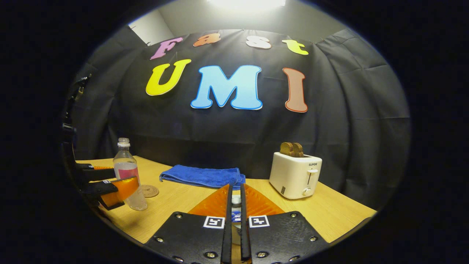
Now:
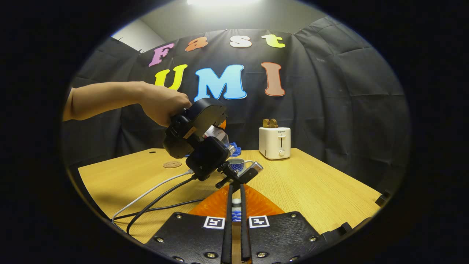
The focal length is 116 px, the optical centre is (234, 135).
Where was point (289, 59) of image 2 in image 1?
[312, 69]
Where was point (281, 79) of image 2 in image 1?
[305, 91]
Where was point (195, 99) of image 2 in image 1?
[192, 104]
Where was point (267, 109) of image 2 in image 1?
[285, 128]
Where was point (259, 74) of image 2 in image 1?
[279, 81]
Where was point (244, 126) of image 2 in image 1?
[253, 148]
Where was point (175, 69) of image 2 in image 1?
[176, 63]
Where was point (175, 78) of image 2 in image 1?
[174, 73]
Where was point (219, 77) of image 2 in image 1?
[228, 78]
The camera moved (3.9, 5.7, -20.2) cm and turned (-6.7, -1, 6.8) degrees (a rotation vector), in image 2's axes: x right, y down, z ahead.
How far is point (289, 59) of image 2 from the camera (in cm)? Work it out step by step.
Same point in image 1: (312, 69)
Lens distortion: too large to triangulate
Estimated depth ≈ 68.1 cm
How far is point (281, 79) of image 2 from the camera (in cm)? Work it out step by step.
Same point in image 1: (305, 91)
Lens distortion: too large to triangulate
Estimated depth ≈ 70.5 cm
